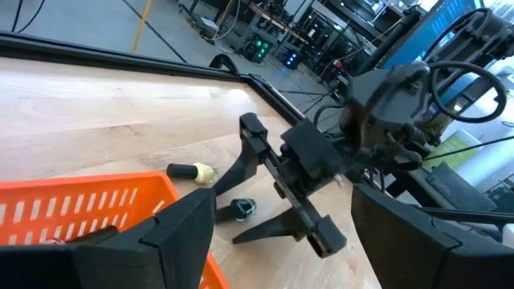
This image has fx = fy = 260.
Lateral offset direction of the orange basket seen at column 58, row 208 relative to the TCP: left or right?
Left.

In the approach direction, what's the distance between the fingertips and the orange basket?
Approx. 3.6 centimeters.

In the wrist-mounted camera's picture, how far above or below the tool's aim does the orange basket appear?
3.2 centimeters down.

